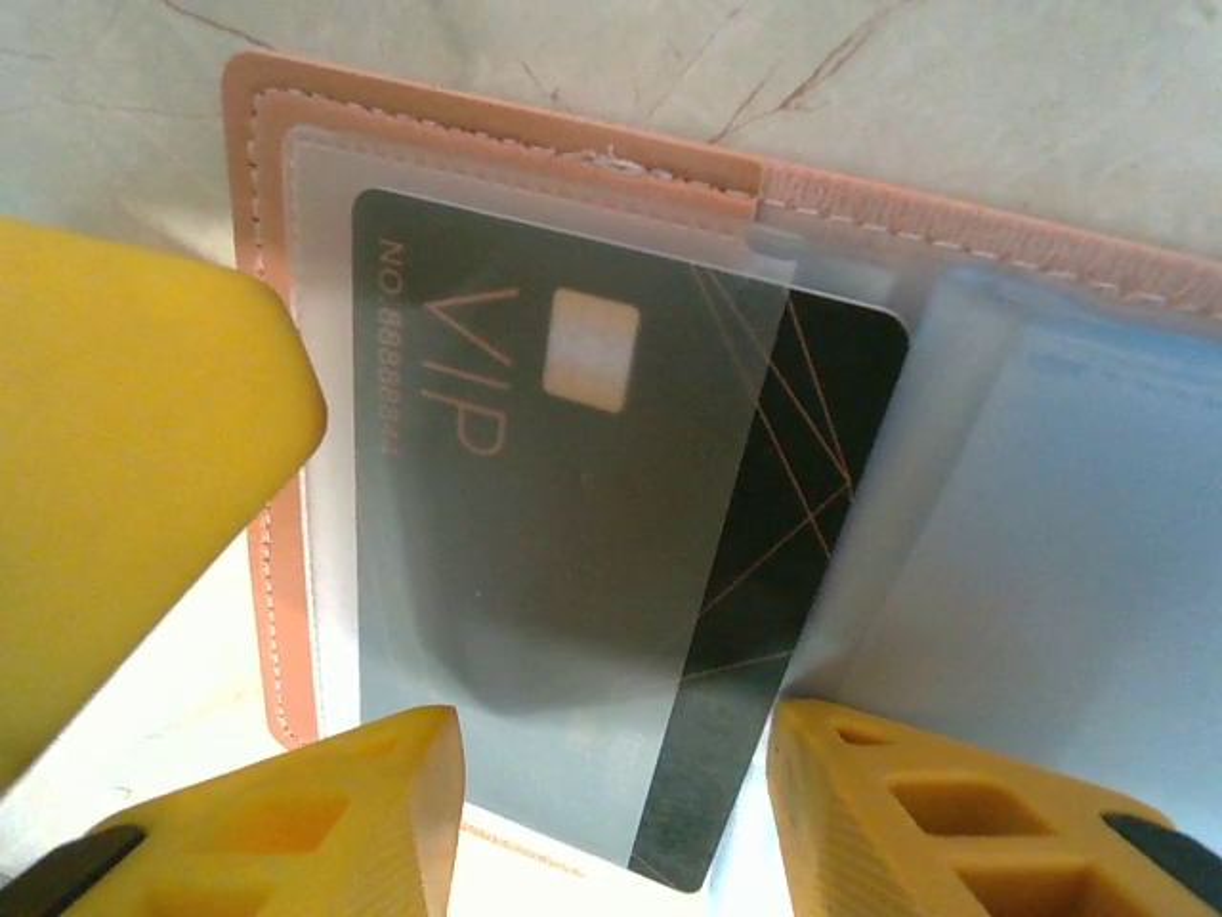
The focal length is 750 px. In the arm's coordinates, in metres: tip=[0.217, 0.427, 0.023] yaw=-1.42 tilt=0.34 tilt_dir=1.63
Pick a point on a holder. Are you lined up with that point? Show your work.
Holder: pixel (302, 211)
Where the gripper would land: (635, 698)
Gap right in the image ~ -0.038 m
Gap up in the image ~ 0.061 m
Image right, in the arm's axes = (cos(yaw), sin(yaw)) = (cos(-1.42), sin(-1.42)) = (0.150, -0.989)
Image up, in the arm's axes = (-sin(yaw), cos(yaw)) = (0.989, 0.150)
Move = gap right * image right + gap up * image up = -0.038 * (0.150, -0.989) + 0.061 * (0.989, 0.150) = (0.055, 0.047) m
New position = tip + move = (0.217, 0.427) + (0.055, 0.047) = (0.272, 0.474) m
Distance to move = sqrt(0.055**2 + 0.047**2) = 0.072 m
Lined up (within 0.02 m)? 0.072 >= 0.02, so no
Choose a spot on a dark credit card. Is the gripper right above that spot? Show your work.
Dark credit card: pixel (812, 478)
Where the gripper would land: (635, 698)
Gap right in the image ~ 0.020 m
Gap up in the image ~ 0.035 m
Image right, in the arm's axes = (cos(yaw), sin(yaw)) = (cos(-1.42), sin(-1.42)) = (0.150, -0.989)
Image up, in the arm's axes = (-sin(yaw), cos(yaw)) = (0.989, 0.150)
Move = gap right * image right + gap up * image up = 0.020 * (0.150, -0.989) + 0.035 * (0.989, 0.150) = (0.038, -0.015) m
New position = tip + move = (0.217, 0.427) + (0.038, -0.015) = (0.255, 0.412) m
Distance to move = sqrt(0.038**2 + (-0.015)**2) = 0.041 m
Lined up (within 0.02 m)? 0.041 >= 0.02, so no
